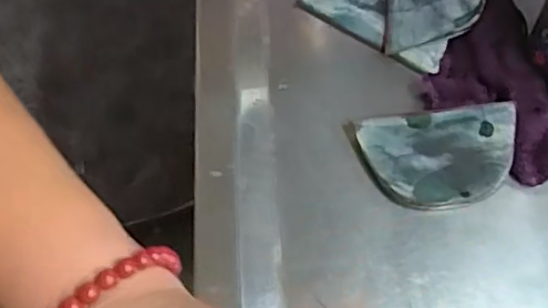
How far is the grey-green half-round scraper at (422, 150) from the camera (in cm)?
36.5
